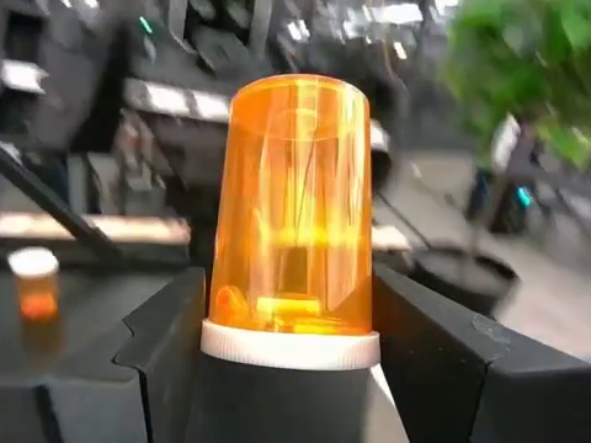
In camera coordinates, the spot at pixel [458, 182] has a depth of 400.4 cm.
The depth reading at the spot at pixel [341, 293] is 8.9 cm.
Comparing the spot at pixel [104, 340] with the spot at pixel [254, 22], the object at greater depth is the spot at pixel [254, 22].
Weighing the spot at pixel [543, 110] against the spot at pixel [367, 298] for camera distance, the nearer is the spot at pixel [367, 298].
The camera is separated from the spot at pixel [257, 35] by 20.3 cm.
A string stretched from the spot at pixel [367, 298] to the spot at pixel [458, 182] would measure 422.1 cm.
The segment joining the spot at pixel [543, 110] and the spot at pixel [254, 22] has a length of 29.3 cm.
